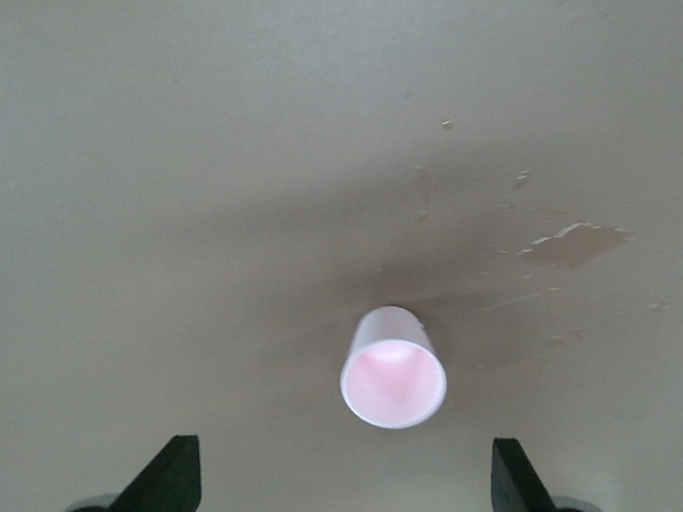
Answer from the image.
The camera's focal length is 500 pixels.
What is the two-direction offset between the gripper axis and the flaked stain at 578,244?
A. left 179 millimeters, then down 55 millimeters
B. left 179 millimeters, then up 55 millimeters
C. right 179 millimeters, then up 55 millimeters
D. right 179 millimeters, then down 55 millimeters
C.
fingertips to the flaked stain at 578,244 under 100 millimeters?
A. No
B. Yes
A.
